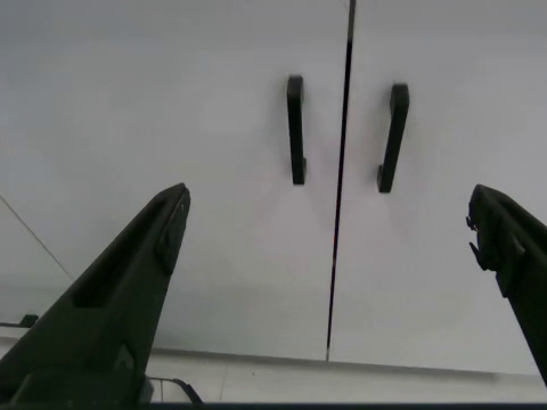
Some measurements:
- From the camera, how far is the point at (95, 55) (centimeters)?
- 30.1 centimeters or so.
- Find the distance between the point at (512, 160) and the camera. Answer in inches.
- Around 12.4 inches.
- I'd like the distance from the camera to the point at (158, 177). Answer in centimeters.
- Close to 39.8 centimeters.
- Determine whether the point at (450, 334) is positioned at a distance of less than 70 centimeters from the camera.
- yep
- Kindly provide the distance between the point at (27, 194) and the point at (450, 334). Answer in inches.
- Around 24.1 inches, point to point.
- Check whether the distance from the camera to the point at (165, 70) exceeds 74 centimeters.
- nope
